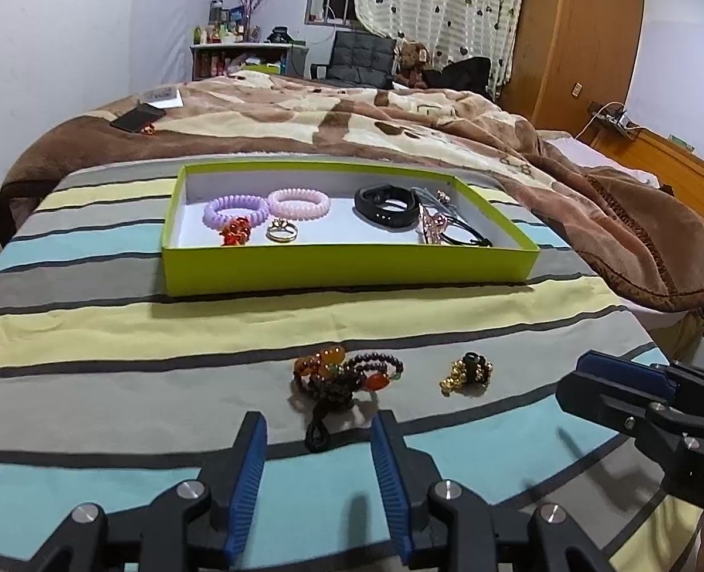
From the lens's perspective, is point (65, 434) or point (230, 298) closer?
point (65, 434)

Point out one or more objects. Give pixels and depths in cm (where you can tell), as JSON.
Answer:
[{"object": "brown blanket", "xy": [380, 113]}, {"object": "wooden wardrobe", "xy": [579, 26]}, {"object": "cluttered shelf", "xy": [234, 52], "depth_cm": 211.0}, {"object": "bed", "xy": [264, 336], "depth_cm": 18.5}]

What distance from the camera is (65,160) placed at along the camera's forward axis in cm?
51.8

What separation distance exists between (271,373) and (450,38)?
2.841 metres

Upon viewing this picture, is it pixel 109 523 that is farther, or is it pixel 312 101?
pixel 312 101

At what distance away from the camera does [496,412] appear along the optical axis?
6.80 inches

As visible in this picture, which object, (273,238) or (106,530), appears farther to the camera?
(273,238)

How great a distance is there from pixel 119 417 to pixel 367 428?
114 mm

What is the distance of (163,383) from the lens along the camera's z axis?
0.488ft

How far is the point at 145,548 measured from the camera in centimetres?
4.7

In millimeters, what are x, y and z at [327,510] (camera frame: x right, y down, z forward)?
(-8, 86, 119)

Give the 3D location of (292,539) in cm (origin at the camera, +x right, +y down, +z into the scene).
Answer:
(-2.0, 9.2, 10.7)

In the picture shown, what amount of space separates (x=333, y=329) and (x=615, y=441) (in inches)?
7.68

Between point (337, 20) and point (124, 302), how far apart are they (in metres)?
2.856

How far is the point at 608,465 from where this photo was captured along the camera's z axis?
0.152 meters

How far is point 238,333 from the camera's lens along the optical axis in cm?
18.3

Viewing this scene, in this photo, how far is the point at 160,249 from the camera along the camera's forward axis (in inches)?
9.20

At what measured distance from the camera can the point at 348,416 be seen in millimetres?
156
